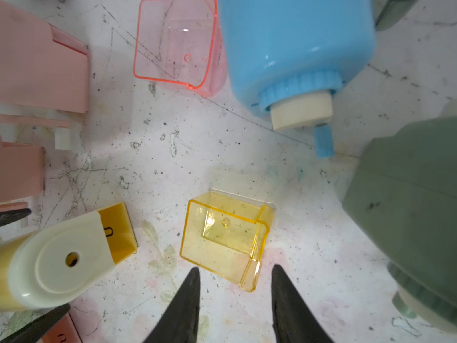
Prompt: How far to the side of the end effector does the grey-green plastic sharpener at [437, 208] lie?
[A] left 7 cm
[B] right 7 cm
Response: [B]

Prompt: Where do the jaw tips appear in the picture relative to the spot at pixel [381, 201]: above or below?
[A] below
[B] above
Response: [A]

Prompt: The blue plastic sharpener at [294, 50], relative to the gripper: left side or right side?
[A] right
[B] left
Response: [A]

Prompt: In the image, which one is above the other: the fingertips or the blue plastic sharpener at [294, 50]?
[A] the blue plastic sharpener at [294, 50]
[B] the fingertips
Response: [A]

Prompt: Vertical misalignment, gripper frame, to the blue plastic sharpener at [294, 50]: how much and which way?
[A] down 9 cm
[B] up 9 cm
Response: [B]

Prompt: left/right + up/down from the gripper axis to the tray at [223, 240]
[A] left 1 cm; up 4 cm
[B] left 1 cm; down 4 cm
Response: [B]

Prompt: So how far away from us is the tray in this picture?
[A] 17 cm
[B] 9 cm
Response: [A]

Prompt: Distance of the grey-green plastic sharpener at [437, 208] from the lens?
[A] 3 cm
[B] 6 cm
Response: [B]

